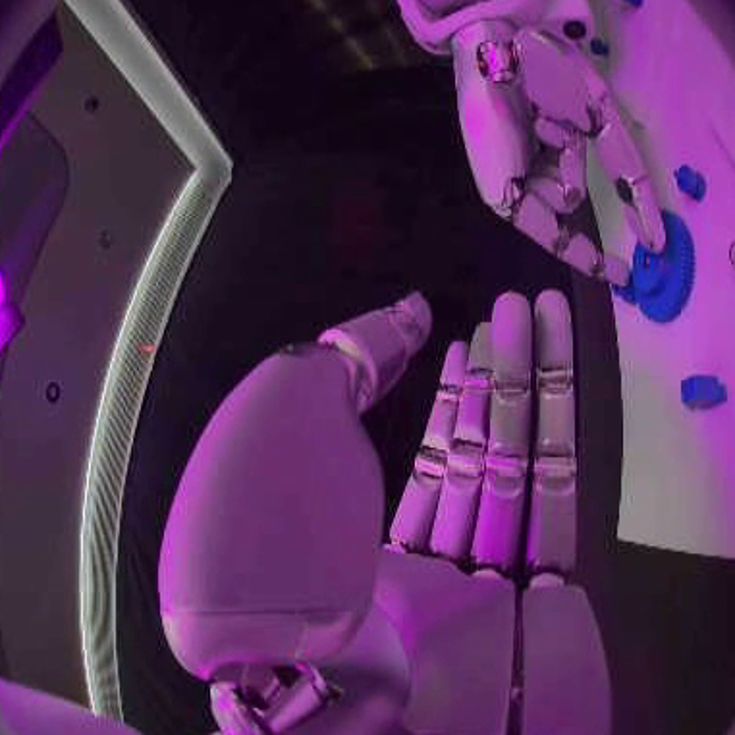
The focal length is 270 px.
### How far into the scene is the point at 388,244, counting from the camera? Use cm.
73.6 cm.

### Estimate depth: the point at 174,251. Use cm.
105.0 cm.

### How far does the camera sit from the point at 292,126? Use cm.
115.2 cm.

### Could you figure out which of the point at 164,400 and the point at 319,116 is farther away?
The point at 319,116.

